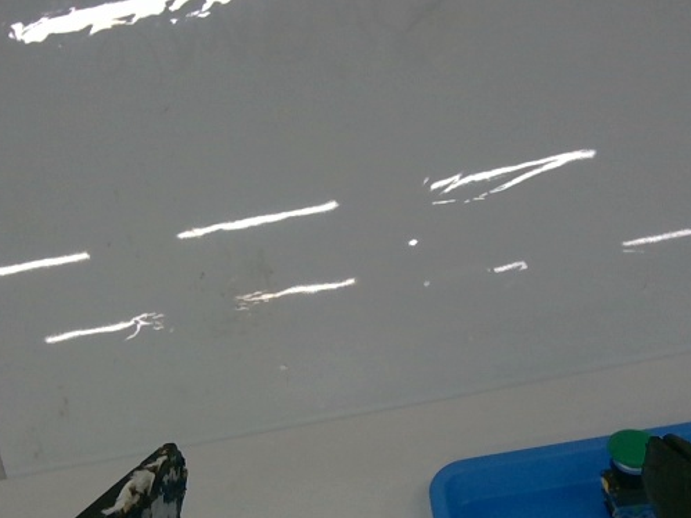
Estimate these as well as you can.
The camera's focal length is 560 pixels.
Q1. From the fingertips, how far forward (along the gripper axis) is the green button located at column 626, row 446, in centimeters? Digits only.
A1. 24.3

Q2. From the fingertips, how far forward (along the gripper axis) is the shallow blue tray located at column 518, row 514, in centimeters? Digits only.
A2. 25.3

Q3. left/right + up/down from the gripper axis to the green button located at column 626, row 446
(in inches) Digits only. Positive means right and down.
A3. [+7.4, +8.8]

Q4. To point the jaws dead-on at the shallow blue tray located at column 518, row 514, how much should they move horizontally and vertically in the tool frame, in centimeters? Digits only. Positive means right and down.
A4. [+11.9, +31.0]

